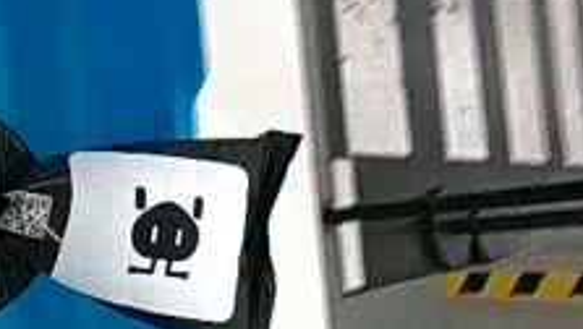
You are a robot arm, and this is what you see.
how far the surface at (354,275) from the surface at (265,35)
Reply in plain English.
It's about 1.51m.
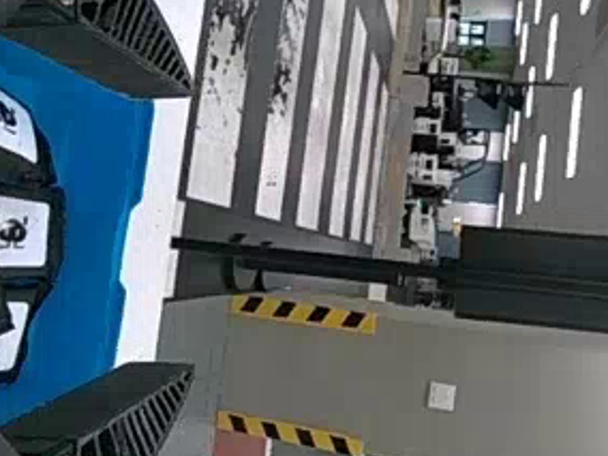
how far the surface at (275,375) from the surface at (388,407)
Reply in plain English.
It's about 0.62m.
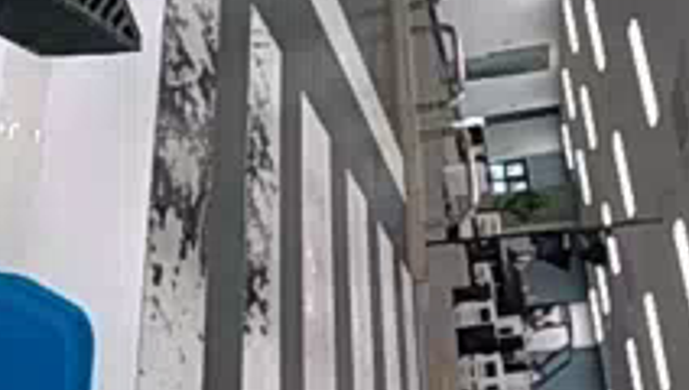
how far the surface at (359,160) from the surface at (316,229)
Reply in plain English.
It's about 1.37m.
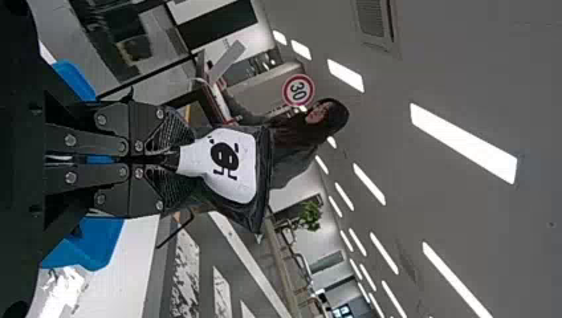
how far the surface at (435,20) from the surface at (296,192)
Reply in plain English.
It's about 6.40m.
